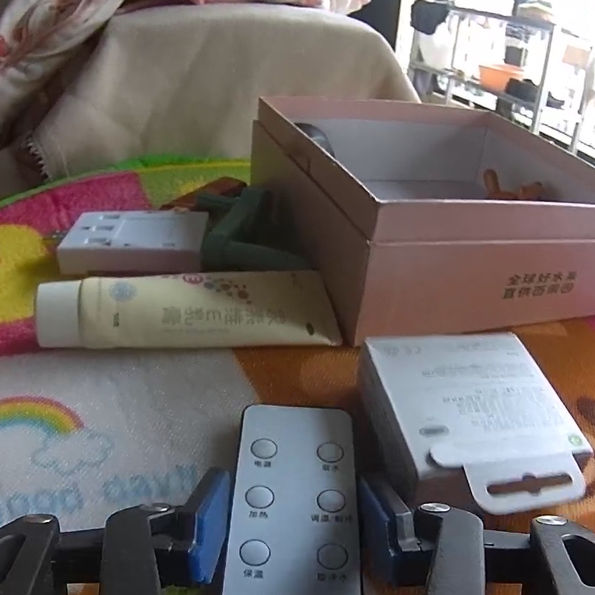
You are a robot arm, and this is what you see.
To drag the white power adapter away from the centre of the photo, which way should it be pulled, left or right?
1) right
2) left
2)
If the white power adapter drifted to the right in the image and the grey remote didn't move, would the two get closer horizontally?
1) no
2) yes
2)
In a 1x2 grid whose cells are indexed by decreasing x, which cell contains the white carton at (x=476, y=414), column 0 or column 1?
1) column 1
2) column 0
2)
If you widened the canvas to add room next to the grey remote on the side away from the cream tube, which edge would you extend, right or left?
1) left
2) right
2)
